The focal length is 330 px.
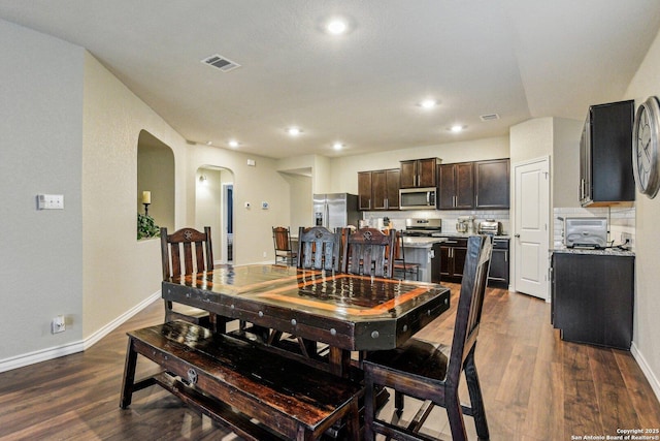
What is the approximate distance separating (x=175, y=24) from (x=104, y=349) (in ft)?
9.01

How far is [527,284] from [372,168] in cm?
397

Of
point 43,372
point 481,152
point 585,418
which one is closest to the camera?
point 585,418

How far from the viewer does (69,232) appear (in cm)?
279

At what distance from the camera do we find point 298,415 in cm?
119

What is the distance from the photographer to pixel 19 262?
2543 millimetres

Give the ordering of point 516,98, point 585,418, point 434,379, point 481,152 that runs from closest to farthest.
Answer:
1. point 434,379
2. point 585,418
3. point 516,98
4. point 481,152

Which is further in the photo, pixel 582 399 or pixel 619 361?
pixel 619 361

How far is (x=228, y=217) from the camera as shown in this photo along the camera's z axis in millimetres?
8484

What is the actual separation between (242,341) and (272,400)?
71 centimetres

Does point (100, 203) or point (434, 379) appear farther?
point (100, 203)

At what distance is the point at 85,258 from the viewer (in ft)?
9.57

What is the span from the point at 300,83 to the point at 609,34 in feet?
8.78

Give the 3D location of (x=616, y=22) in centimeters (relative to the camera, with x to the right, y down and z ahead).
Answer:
(196, -136, 229)

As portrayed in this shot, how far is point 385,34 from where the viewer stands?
8.79 ft

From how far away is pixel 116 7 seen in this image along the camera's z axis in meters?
2.36

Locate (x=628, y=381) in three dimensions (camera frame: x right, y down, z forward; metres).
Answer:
(2.07, 1.12, 2.32)

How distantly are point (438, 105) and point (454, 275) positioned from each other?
2.99m

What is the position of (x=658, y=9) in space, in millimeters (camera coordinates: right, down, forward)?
(2093, -1341, 2129)

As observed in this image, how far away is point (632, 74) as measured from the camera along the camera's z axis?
3.03 meters

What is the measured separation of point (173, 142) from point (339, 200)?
134 inches

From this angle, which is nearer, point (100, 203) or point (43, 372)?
point (43, 372)

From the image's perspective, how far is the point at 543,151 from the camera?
15.4ft
